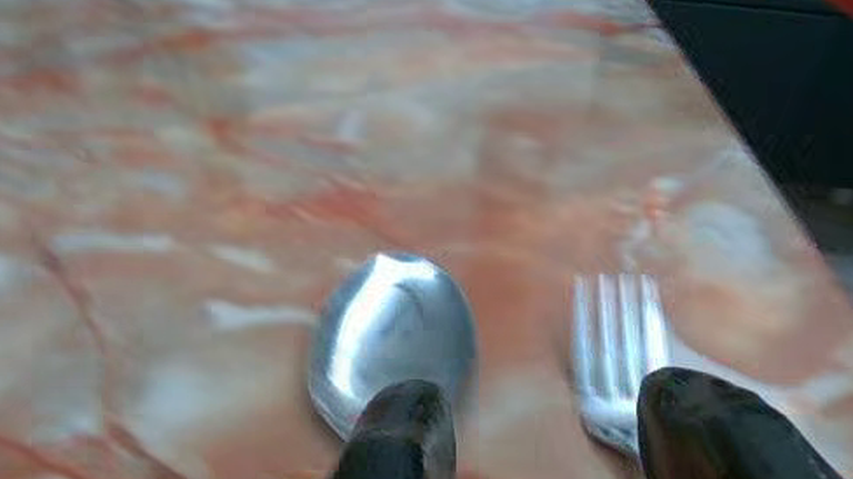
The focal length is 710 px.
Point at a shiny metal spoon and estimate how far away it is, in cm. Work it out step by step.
Pixel: (394, 340)
Edges: (310, 361), (470, 315)
Span in pixels = √((470 - 310)² + (361 - 315)²) = 166 px
Physical span ≈ 4.1 cm
Distance from the camera = focal length · physical span / span in pixels = 710 · 4.1 / 166 = 17.5 cm
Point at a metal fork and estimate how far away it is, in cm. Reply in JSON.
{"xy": [619, 350], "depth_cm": 19.1}
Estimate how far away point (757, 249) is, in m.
0.24
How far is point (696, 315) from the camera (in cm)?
20.9
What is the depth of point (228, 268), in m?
0.21
